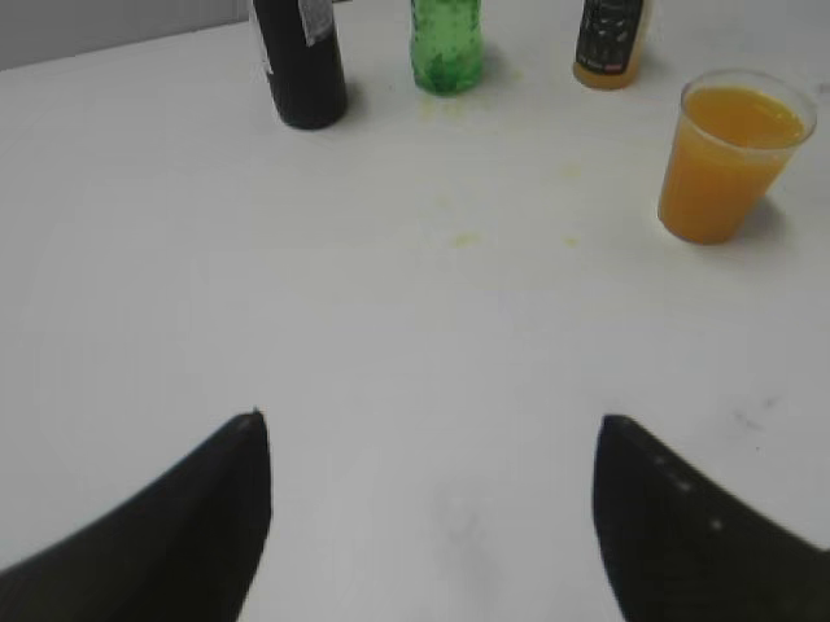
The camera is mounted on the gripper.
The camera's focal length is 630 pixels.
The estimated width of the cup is 0.066 metres.
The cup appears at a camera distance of 0.373 metres.
